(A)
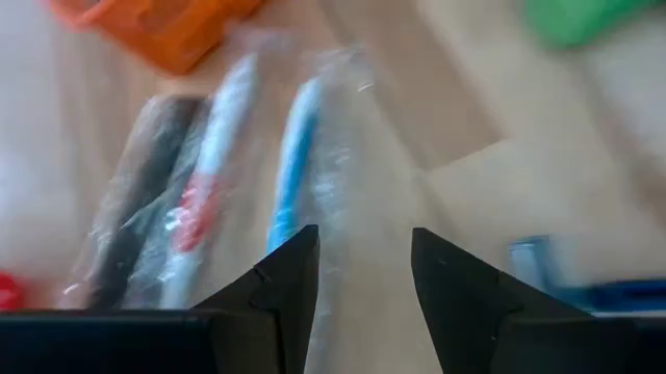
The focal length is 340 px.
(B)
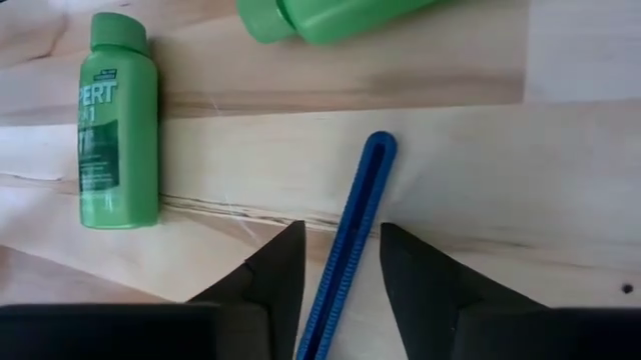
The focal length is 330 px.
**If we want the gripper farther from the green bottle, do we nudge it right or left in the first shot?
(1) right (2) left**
2

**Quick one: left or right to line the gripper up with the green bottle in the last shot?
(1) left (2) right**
1

